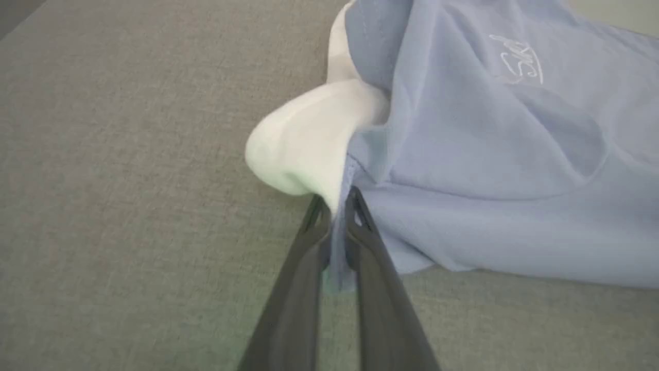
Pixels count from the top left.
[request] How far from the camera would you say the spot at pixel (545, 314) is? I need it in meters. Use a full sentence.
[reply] From where the picture was taken, the spot at pixel (545, 314) is about 0.129 m away.
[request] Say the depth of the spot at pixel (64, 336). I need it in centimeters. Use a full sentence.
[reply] In camera coordinates, the spot at pixel (64, 336) has a depth of 11.5 cm.
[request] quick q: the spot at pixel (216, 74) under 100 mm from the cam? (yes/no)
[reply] No
